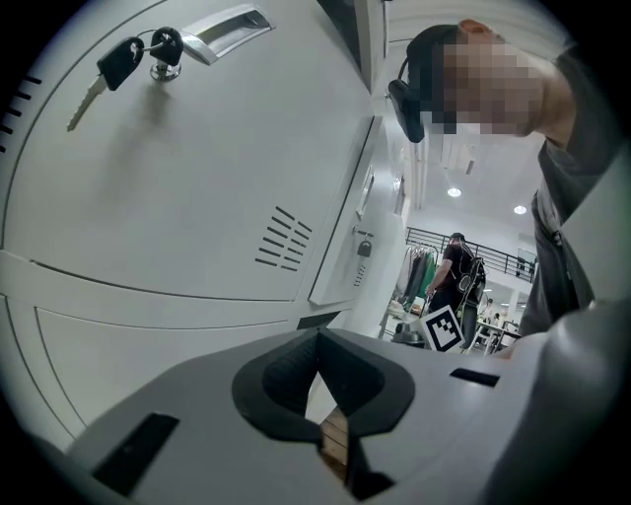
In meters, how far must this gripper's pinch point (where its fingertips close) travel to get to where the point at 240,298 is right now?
0.09

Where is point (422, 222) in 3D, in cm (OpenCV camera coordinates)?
(419.9, -127.5, 502.3)

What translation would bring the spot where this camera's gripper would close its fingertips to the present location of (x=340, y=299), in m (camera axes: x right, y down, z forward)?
(0.049, 0.043, 0.206)

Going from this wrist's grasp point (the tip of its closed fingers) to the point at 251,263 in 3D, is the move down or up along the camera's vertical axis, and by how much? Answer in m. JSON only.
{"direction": "up", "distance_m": 0.045}

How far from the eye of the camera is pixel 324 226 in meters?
0.22

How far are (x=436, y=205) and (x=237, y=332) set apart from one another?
6.73m

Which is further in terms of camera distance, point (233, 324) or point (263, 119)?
point (233, 324)

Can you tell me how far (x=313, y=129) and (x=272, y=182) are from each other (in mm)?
89

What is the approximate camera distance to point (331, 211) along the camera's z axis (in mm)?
224

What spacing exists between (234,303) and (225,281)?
26 mm

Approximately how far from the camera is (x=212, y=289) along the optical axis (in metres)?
0.11

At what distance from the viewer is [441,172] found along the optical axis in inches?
132.17

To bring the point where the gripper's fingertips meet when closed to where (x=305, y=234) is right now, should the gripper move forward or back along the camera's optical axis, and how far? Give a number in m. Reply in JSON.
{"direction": "forward", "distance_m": 0.079}

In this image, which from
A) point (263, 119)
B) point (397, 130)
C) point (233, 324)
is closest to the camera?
point (263, 119)

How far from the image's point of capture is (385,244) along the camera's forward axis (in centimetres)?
53.8

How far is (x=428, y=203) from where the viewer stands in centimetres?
471.6

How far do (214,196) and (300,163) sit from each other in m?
0.10

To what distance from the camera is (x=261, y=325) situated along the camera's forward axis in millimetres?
168

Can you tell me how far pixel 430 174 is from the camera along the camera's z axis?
364.4 centimetres

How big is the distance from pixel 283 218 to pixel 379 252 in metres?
0.42

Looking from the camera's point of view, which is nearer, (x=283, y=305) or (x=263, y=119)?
(x=263, y=119)

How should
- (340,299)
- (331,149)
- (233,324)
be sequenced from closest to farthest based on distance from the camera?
(233,324)
(331,149)
(340,299)

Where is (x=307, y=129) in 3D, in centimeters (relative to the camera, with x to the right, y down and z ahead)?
(-0.8, -14.2, 14.1)

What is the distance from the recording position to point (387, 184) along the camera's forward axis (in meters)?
0.41

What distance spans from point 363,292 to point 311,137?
0.47 meters

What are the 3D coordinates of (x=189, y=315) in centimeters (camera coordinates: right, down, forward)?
(-10.3, 5.0, 9.9)
